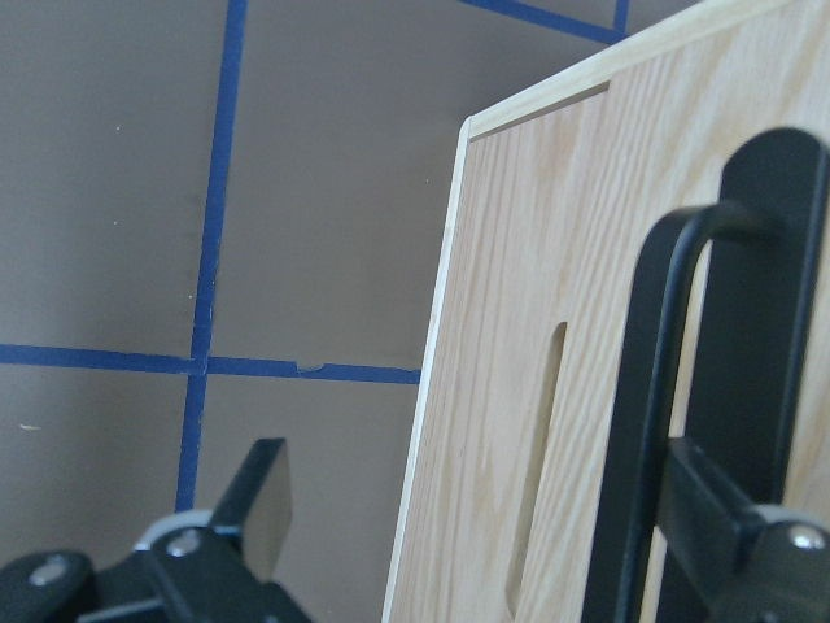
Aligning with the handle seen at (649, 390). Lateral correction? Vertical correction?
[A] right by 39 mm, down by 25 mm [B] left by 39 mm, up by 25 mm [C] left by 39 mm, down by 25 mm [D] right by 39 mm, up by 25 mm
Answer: [D] right by 39 mm, up by 25 mm
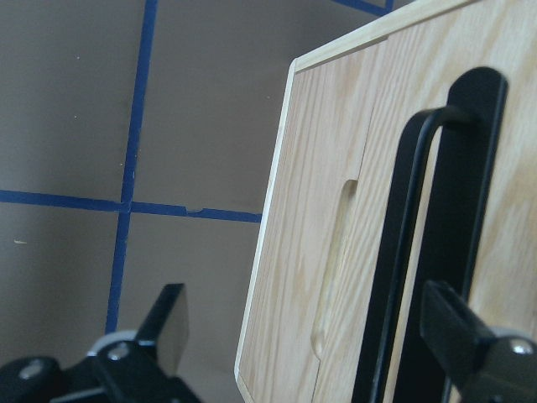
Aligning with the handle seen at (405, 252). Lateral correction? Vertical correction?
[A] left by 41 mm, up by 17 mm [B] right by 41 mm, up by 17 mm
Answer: [B] right by 41 mm, up by 17 mm
